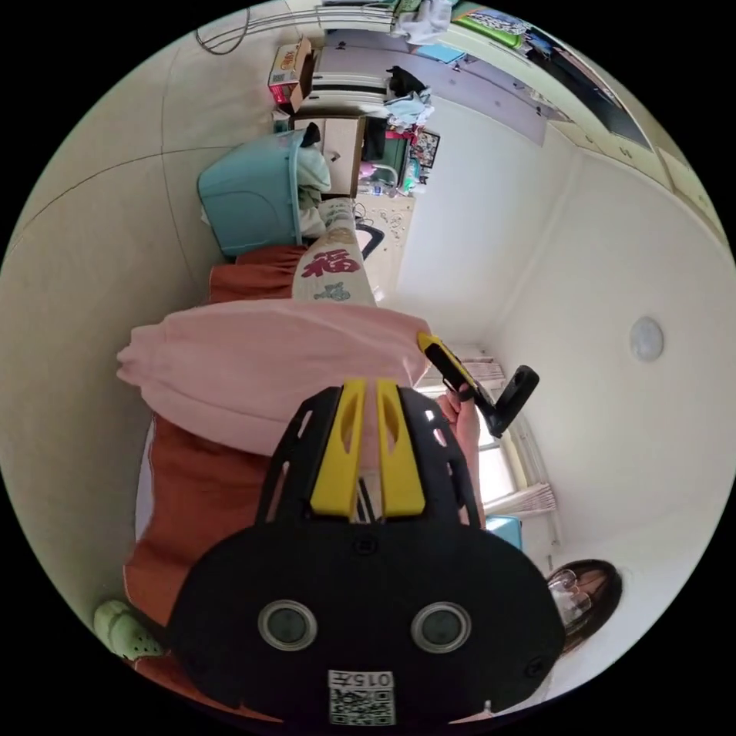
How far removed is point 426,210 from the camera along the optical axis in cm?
193.7

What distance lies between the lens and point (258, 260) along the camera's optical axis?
2.293 feet

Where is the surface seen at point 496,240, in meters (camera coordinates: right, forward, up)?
(1.638, 2.203, 1.643)

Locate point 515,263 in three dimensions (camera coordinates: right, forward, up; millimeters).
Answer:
(2107, 2457, 1506)

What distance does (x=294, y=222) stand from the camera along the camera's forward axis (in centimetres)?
62.6

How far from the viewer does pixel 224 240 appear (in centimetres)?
63.8

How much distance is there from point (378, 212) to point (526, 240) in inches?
80.49

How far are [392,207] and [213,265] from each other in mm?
1963

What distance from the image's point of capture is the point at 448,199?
1837 millimetres

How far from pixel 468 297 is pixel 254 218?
3.072m

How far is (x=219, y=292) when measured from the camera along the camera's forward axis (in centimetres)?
59.0

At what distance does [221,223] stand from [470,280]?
9.830 ft

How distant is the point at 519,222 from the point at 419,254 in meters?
1.428

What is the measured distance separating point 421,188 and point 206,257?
200.4 centimetres

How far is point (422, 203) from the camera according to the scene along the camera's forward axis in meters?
1.878

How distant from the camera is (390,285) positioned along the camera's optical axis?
270.3cm

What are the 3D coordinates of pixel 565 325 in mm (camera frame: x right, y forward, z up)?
(2512, 2031, 561)

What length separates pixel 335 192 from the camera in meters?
1.290
